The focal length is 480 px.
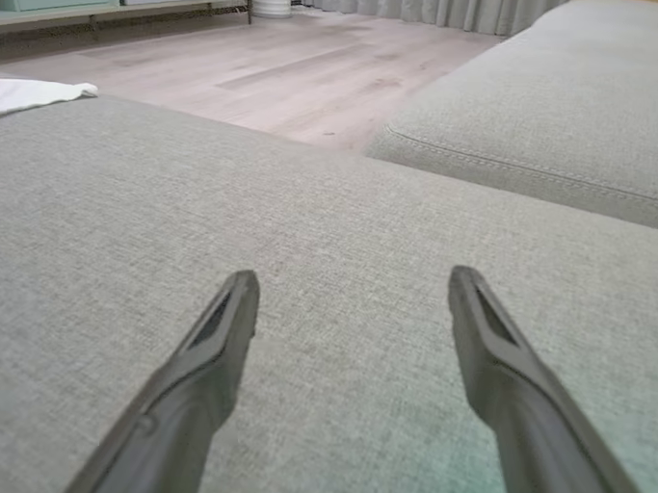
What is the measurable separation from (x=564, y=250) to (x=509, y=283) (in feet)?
0.147

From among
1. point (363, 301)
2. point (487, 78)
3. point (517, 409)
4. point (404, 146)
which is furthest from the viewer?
point (487, 78)

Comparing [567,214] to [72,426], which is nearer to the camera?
[72,426]

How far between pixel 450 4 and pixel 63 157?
362.9cm

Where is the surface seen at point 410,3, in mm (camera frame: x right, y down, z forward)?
(598, -1778, 3426)

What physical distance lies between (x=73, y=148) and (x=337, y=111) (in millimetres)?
1379

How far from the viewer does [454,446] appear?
106 millimetres

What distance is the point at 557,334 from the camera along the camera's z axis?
139mm

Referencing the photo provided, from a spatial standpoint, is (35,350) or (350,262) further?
(350,262)

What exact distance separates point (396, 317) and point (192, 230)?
0.084 meters

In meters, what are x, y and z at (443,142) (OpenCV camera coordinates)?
(0.104, -0.094, 0.427)

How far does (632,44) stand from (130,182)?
87.9 centimetres

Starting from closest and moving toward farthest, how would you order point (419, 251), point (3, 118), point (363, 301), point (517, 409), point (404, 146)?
1. point (517, 409)
2. point (363, 301)
3. point (419, 251)
4. point (3, 118)
5. point (404, 146)

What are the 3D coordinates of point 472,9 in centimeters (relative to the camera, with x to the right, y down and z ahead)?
(99.7, -165.2, 324.1)

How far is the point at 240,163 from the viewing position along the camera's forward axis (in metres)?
0.248

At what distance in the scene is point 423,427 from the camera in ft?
0.359

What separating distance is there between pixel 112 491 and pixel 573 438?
6.1 centimetres

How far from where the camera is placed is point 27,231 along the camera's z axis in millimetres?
172

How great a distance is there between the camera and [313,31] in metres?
2.818

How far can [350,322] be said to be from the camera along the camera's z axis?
13.9 centimetres

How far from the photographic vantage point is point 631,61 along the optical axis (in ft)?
2.033

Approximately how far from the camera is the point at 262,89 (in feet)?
5.667

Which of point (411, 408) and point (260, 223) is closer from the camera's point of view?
point (411, 408)
